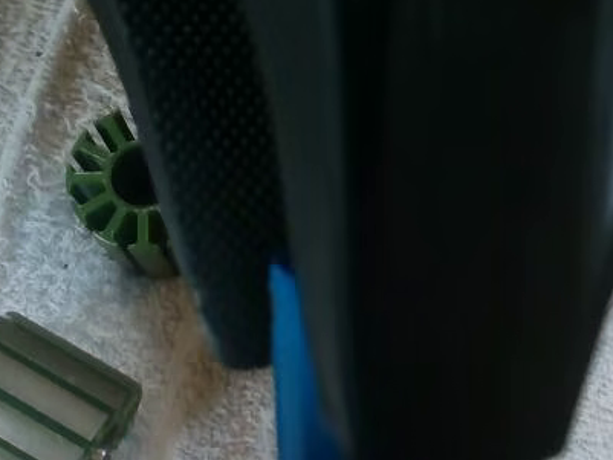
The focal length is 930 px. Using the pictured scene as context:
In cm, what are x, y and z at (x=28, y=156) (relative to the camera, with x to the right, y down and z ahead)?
(-8.1, -2.1, 27.5)

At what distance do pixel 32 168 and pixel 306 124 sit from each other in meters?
0.23

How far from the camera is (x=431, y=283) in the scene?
6.5cm

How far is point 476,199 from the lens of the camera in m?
0.06

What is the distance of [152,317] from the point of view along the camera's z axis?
265mm

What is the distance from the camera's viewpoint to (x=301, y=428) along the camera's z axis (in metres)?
0.08

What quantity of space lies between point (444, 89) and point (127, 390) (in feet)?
0.63

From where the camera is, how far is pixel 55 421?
225mm

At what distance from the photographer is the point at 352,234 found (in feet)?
0.21

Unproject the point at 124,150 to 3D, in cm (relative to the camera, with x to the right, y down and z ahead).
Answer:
(-4.6, -2.0, 23.9)

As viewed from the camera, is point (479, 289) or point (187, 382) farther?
point (187, 382)

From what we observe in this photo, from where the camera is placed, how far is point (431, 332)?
67mm

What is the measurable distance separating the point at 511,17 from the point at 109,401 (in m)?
0.19

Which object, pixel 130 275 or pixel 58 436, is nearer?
pixel 58 436

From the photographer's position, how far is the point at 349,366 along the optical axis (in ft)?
0.23

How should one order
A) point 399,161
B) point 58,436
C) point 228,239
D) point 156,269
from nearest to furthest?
1. point 399,161
2. point 228,239
3. point 58,436
4. point 156,269

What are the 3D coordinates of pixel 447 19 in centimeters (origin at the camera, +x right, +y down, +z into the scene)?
(0.8, -1.2, 5.5)

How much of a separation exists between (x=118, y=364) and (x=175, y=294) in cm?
2.5

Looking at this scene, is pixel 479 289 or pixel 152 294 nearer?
pixel 479 289

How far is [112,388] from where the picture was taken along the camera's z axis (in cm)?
23.2

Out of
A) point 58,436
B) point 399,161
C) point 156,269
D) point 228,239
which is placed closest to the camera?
point 399,161
